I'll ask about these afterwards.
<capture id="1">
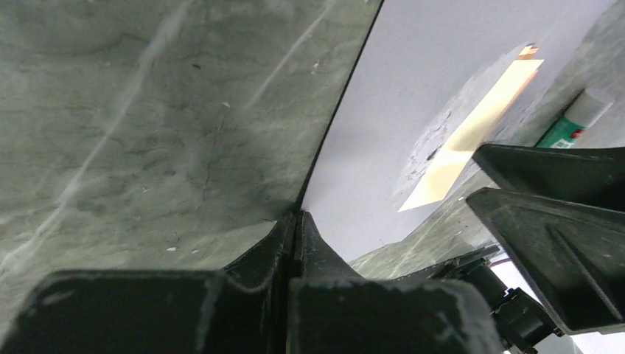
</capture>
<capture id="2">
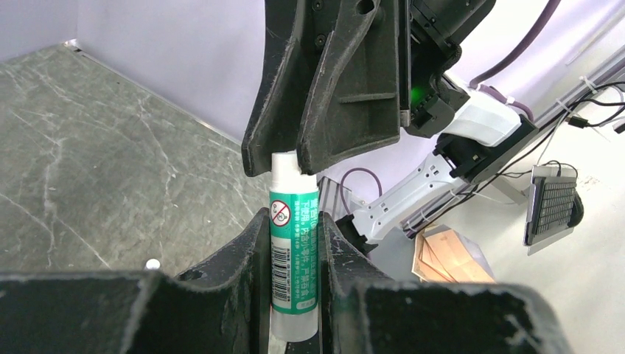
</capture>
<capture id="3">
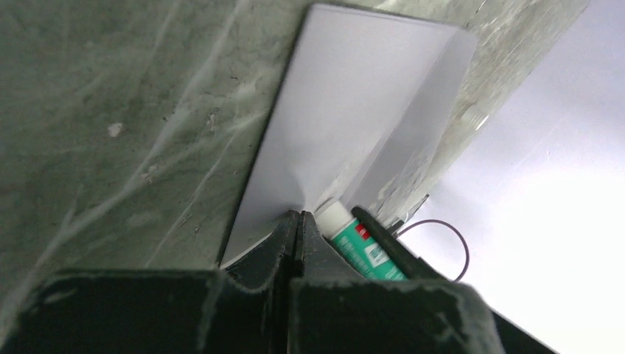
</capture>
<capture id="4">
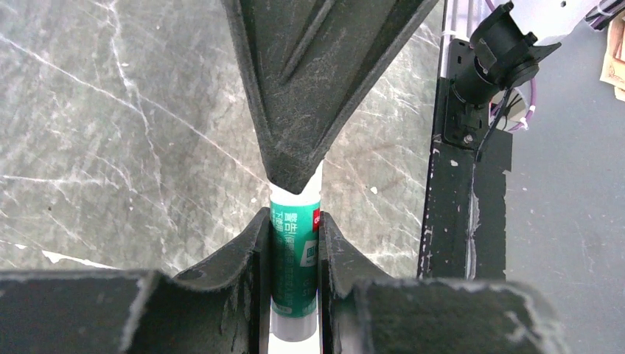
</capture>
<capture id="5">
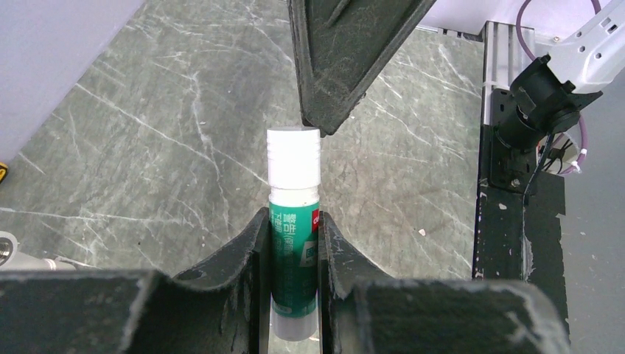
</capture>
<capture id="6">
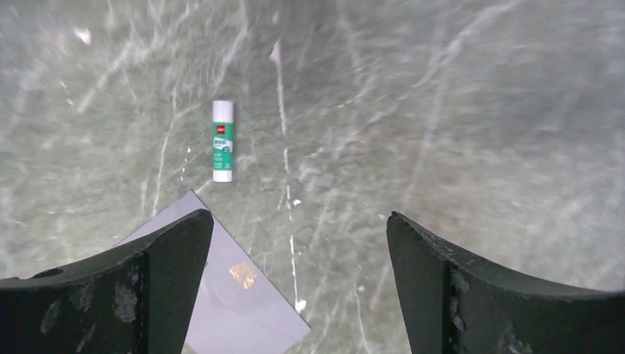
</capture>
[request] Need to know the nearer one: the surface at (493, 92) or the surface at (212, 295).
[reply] the surface at (212, 295)
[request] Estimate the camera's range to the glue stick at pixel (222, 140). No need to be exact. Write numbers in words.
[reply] three hundred eighteen millimetres
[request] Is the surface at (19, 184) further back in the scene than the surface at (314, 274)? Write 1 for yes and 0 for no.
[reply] 0
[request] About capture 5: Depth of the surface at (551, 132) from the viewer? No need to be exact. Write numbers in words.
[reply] four hundred twenty-three millimetres
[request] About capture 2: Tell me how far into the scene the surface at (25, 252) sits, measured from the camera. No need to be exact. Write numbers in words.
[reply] four hundred thirty millimetres
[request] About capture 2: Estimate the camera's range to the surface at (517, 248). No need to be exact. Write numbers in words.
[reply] one thousand two hundred thirty-nine millimetres
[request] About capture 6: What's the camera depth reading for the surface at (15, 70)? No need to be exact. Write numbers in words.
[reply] two hundred seventy-eight millimetres
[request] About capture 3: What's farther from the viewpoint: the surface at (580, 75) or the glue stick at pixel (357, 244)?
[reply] the surface at (580, 75)
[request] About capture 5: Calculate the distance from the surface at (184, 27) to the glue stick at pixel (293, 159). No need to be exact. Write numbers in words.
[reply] six hundred fifty-one millimetres
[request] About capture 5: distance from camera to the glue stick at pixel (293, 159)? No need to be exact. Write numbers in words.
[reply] one hundred nine millimetres
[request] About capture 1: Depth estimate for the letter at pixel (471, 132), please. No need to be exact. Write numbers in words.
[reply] one hundred eighty-seven millimetres
